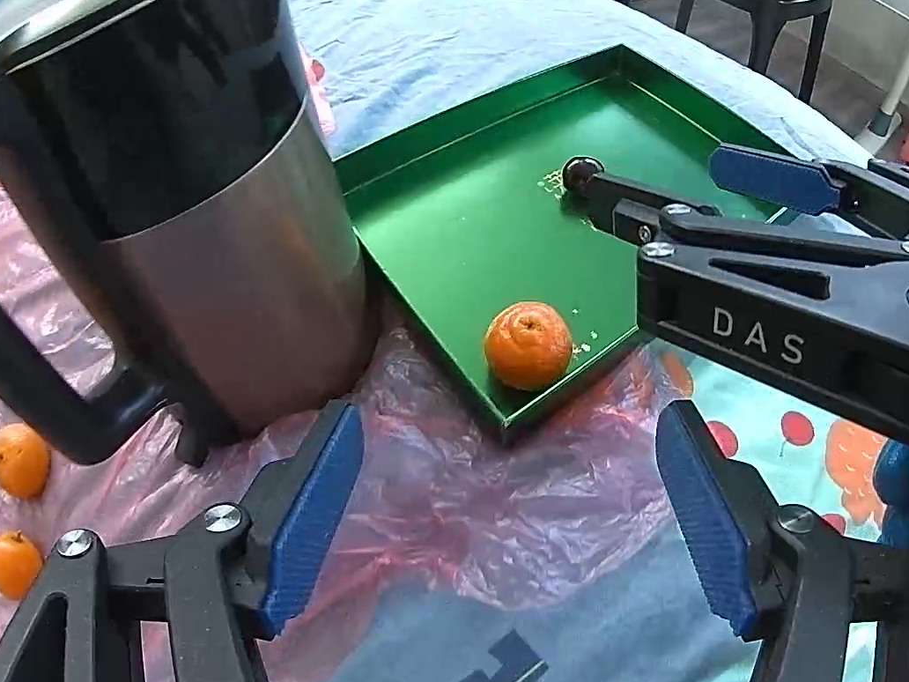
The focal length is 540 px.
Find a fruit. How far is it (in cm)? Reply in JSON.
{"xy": [528, 337], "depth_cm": 26.2}
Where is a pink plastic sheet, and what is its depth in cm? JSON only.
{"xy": [519, 528], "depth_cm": 22.7}
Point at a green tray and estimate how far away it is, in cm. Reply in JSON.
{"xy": [455, 205], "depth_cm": 36.9}
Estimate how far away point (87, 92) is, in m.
0.112
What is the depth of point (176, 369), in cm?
20.2
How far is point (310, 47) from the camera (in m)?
0.519
